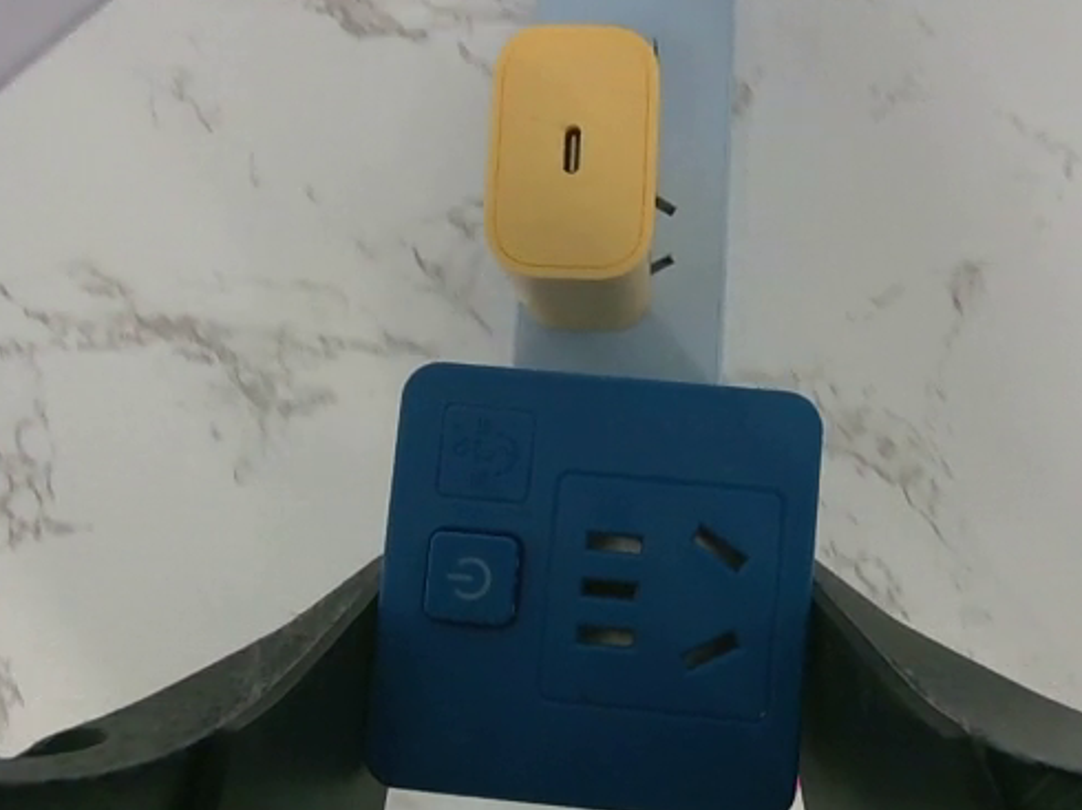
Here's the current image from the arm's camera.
How far off is the dark blue cube adapter at [599, 563] from whoever took this picture (m)?
approximately 0.12 m
Let's figure out how wide the dark blue cube adapter at [599, 563] is. Measure in m.
approximately 0.06 m
